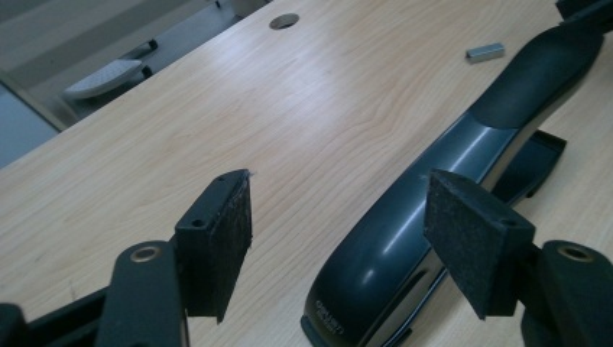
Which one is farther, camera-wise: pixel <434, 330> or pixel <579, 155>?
pixel <579, 155>
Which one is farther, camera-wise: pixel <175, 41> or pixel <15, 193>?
pixel <175, 41>
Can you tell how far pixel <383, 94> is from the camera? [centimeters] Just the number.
33.4
